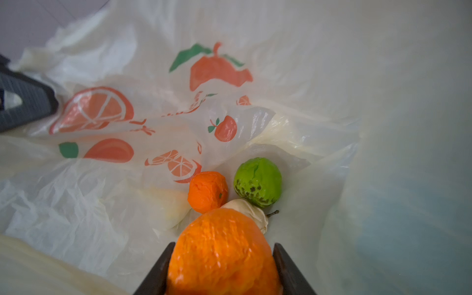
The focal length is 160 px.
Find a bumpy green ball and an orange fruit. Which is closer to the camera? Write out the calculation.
Bumpy green ball: at (258, 177), depth ≈ 23.3 cm
Orange fruit: at (222, 260), depth ≈ 8.1 cm
Comparison: 8.1 < 23.3
Answer: orange fruit
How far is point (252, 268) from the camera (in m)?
0.081
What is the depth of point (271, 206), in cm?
27.0
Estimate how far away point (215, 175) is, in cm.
27.5
